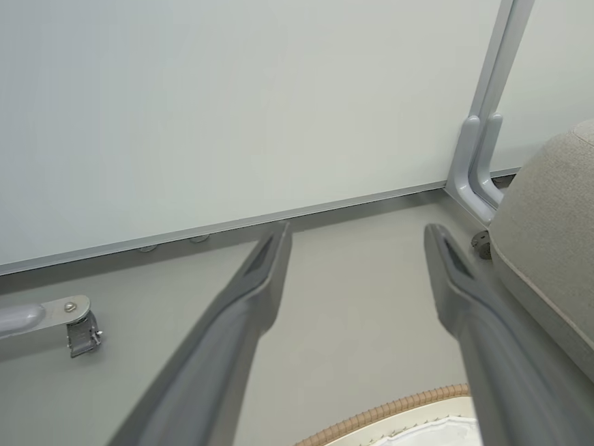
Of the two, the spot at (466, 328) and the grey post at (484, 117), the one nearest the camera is the spot at (466, 328).
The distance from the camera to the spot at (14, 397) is 487 millimeters.
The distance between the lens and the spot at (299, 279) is 622 millimeters.
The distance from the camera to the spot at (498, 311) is 67 millimeters.
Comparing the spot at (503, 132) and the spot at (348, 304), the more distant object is the spot at (503, 132).
